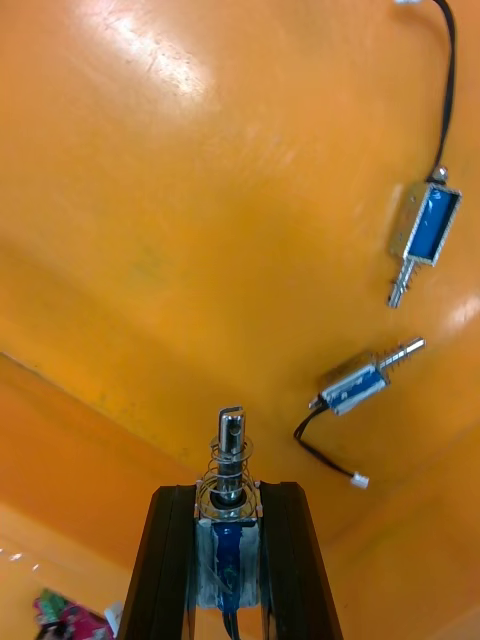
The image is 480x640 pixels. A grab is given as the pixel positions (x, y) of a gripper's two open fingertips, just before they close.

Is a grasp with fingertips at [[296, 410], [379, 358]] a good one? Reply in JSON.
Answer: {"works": false, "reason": "too_narrow"}

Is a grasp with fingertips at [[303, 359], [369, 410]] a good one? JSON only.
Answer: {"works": true}

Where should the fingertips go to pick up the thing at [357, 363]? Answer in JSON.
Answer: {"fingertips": [[313, 356], [370, 405]]}

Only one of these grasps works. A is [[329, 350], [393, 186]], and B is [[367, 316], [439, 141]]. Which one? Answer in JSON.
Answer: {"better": "B", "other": "slips"}

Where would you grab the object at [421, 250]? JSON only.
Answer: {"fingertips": [[369, 226], [453, 250]]}

